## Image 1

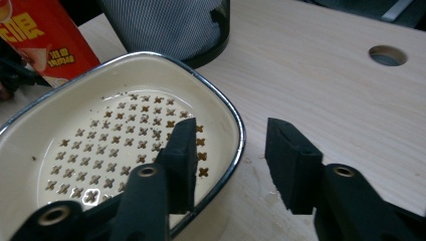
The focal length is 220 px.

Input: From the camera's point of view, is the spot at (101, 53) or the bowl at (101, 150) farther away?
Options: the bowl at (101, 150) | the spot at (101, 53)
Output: the spot at (101, 53)
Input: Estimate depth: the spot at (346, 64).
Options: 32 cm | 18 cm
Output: 32 cm
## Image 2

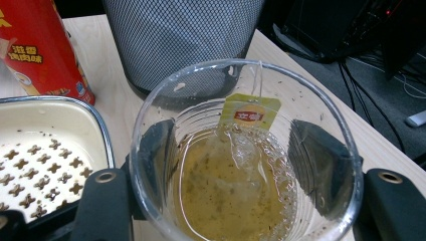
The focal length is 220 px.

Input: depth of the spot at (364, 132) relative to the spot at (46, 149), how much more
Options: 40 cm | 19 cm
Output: 19 cm
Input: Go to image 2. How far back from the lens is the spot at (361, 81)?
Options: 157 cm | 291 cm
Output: 157 cm
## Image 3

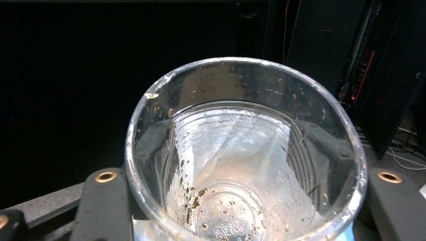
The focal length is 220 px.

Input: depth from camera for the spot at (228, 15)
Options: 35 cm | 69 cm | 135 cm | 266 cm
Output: 135 cm
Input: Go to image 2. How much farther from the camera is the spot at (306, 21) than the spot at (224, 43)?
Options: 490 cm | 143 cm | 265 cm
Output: 143 cm
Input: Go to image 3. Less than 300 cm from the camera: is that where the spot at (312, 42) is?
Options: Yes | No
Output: Yes
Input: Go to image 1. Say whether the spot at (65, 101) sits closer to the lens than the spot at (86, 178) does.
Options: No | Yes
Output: No
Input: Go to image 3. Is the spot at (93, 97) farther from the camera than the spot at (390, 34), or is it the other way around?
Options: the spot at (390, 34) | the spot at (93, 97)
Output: the spot at (390, 34)
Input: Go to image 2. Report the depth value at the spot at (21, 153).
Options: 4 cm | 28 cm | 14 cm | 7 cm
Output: 14 cm
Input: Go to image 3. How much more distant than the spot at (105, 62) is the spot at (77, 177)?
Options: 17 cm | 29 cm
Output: 17 cm
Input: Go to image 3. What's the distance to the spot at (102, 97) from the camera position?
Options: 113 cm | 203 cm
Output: 113 cm
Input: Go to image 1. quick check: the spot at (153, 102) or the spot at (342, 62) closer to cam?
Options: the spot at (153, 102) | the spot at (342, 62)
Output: the spot at (153, 102)
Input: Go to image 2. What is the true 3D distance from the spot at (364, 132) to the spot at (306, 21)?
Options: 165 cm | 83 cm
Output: 165 cm
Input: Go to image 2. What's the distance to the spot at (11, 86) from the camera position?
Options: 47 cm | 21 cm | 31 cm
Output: 31 cm
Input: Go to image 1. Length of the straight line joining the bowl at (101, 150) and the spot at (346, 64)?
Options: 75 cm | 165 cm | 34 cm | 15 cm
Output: 34 cm
